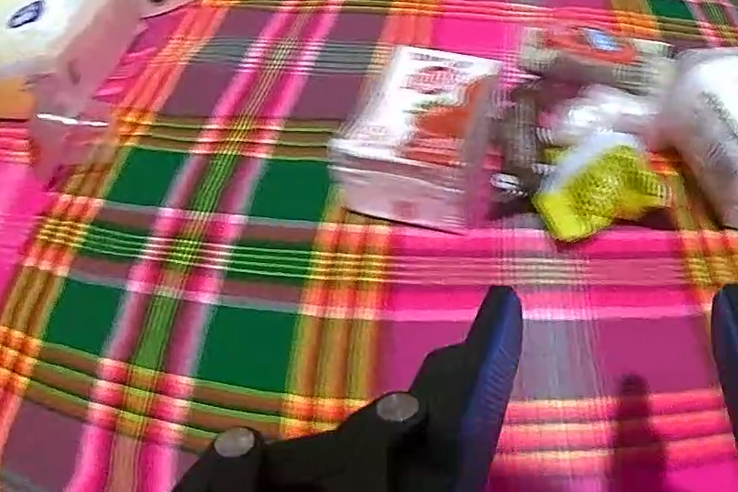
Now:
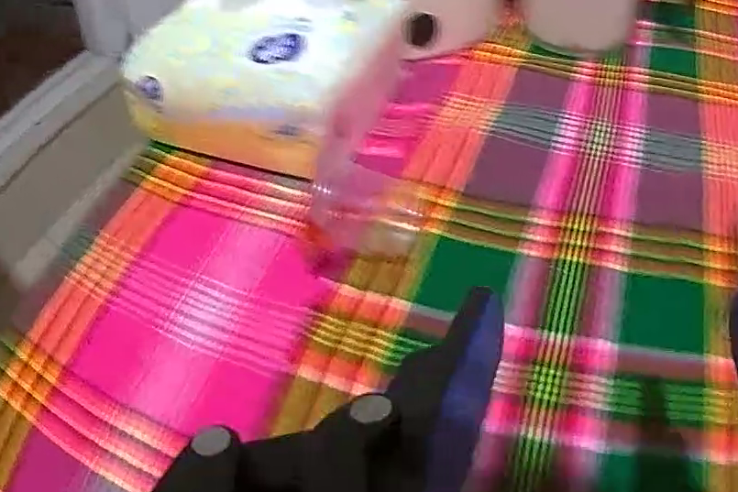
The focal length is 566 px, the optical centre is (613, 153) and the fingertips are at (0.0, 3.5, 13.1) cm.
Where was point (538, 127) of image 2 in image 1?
[232, 53]
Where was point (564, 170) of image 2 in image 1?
[243, 84]
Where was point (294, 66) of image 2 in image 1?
[36, 26]
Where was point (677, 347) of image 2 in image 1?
[297, 217]
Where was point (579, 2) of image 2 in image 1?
out of view
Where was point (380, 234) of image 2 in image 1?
[93, 152]
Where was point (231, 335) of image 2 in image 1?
out of view
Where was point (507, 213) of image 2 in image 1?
[188, 124]
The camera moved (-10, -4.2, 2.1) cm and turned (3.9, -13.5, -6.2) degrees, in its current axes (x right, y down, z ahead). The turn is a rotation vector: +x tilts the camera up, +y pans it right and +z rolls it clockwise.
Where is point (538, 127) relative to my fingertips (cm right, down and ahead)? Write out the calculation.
Match in image 1: (232, 53)
Lens distortion: too large to triangulate
Depth by eye ≈ 28.1 cm
Right of the camera = (x - centre x) × depth / focal length = (538 - 613) × 28.1 / 566 = -3.7 cm
Down from the camera = (y - centre y) × depth / focal length = (127 - 153) × 28.1 / 566 = -1.3 cm
From the fingertips = (right, down, depth) - fingertips = (-3.7, -1.3, 28.1) - (0.0, 3.5, 13.1) = (-3.7, -4.8, 15.0) cm
If I closed now, would that point be between the fingertips? no
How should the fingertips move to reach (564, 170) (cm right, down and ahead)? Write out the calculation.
Match in image 1: (243, 84)
Lens distortion: too large to triangulate
Depth by eye ≈ 26.0 cm
Right of the camera = (x - centre x) × depth / focal length = (564 - 613) × 26.0 / 566 = -2.3 cm
Down from the camera = (y - centre y) × depth / focal length = (170 - 153) × 26.0 / 566 = 0.8 cm
From the fingertips = (right, down, depth) - fingertips = (-2.3, 0.8, 26.0) - (0.0, 3.5, 13.1) = (-2.3, -2.7, 12.9) cm
If I closed now, would that point be between the fingertips? no
